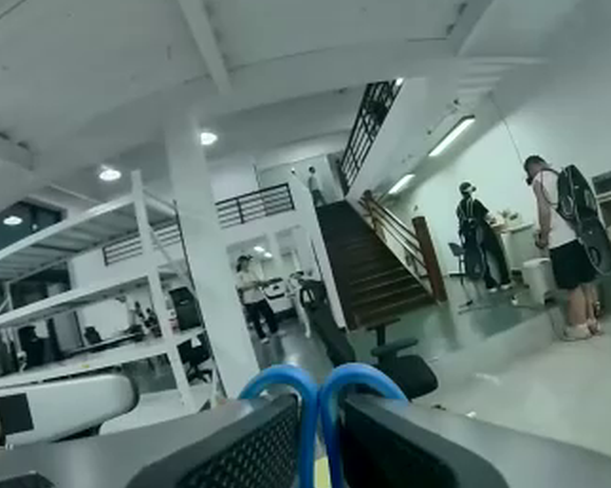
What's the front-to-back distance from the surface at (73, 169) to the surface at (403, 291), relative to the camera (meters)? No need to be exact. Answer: About 1.9 m
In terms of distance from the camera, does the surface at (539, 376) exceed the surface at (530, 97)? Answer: No
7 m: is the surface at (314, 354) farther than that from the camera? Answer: No
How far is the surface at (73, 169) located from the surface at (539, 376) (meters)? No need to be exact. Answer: About 3.8 m
